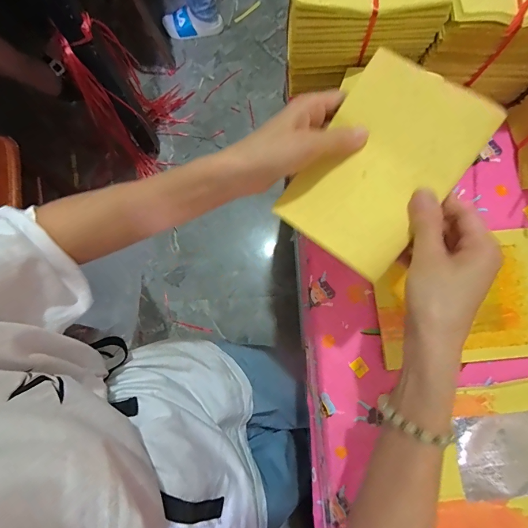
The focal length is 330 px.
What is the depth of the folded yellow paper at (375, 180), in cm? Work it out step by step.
Edge pixels: (446, 80), (326, 251)
True size ≈ 17.8 cm
Size in pixels = √((446 - 326)² + (251 - 80)²) = 209 px
Distance from the camera = focal length · true size / size in pixels = 330 · 17.8 / 209 = 28.1 cm
